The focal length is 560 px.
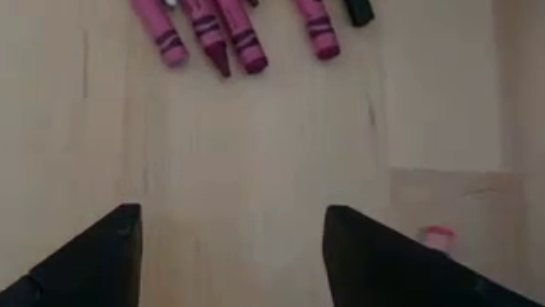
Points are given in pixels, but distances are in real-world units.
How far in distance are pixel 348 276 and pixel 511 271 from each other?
123mm

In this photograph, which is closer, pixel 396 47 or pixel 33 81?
pixel 33 81

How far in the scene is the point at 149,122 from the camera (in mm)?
188

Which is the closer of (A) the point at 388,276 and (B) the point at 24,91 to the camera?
(A) the point at 388,276

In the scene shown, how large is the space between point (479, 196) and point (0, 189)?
0.533 feet

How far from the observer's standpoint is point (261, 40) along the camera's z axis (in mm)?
200

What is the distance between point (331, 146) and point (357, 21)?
1.81 inches

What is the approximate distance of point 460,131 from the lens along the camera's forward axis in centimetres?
20.6

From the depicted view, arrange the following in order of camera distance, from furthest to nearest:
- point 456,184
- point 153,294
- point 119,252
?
point 456,184, point 153,294, point 119,252

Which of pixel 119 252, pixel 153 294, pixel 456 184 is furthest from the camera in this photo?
pixel 456 184

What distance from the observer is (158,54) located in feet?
0.632

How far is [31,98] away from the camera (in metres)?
0.182

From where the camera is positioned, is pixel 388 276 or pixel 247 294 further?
pixel 247 294

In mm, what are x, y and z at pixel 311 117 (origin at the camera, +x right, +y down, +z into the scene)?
(13, -13, 198)

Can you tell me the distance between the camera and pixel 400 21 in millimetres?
210

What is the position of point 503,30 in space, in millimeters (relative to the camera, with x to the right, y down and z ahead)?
(83, -46, 216)

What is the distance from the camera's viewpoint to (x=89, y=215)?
0.178 metres

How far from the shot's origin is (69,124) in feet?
0.599

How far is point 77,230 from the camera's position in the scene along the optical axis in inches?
6.96

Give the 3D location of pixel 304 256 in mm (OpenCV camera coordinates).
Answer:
(10, 34, 188)

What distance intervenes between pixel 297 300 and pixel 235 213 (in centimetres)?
3.4
